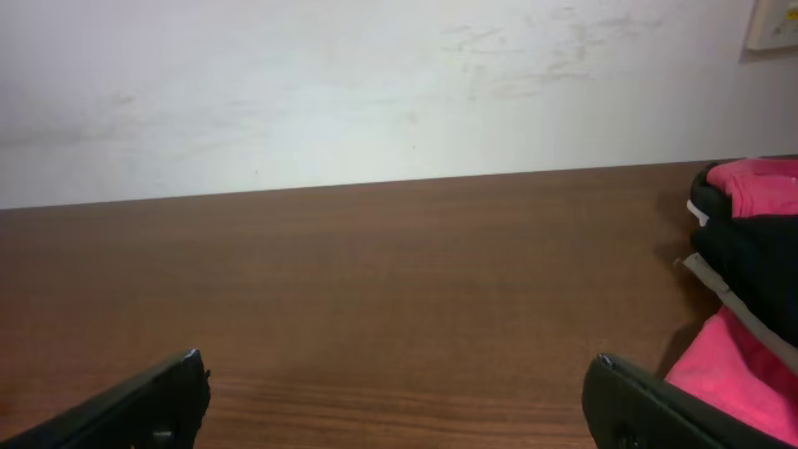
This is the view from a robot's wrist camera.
You're trying to reach the black fabric located at (711, 200). Move left or right? Tell me briefly. Answer: Right, I think.
